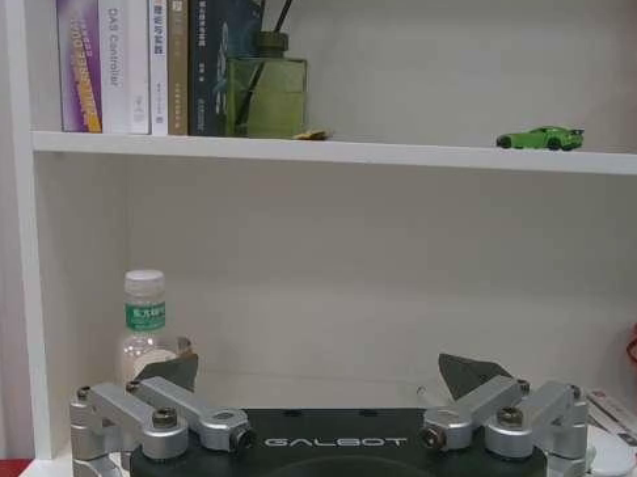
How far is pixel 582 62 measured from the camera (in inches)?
27.19

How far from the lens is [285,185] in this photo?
28.39 inches

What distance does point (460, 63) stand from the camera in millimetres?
691

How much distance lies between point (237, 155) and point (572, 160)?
0.303 m

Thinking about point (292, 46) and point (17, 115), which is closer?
point (17, 115)

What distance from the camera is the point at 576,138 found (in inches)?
20.49

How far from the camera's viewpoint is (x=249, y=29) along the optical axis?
63.8 centimetres

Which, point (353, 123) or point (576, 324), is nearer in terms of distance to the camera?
point (353, 123)

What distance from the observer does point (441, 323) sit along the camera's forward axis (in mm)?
756

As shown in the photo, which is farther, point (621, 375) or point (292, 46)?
point (621, 375)

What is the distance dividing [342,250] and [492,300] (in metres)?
0.226

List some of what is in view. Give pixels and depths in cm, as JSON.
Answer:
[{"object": "tiny green toy car", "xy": [540, 136], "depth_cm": 52.7}, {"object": "small bottle", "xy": [144, 319], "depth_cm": 52.3}]

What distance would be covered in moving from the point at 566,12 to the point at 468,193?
0.259 meters

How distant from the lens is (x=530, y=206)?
0.725 meters

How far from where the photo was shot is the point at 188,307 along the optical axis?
75.2cm

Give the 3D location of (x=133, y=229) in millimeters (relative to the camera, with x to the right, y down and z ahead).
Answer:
(-268, -12, 732)

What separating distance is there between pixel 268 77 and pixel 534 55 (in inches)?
14.27

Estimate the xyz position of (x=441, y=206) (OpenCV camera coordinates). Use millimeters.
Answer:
(169, -44, 725)
